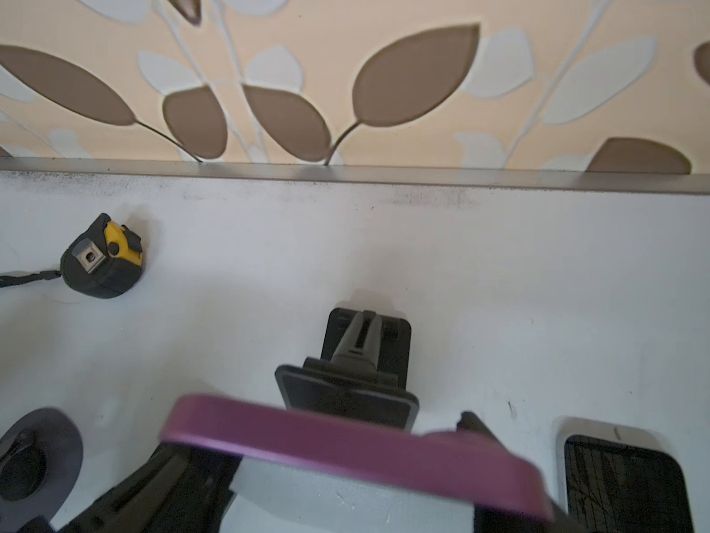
| proximity winner the spot at pixel [499, 295] vs the spot at pixel [76, 105] | The spot at pixel [499, 295]. |
| closest to lens, the spot at pixel [18, 299] or the spot at pixel [547, 74] | The spot at pixel [547, 74]. |
| camera range to the spot at pixel [101, 349] | 27 cm. |
| nearer of the spot at pixel [438, 97] and the spot at pixel [266, 457] | The spot at pixel [266, 457]. |
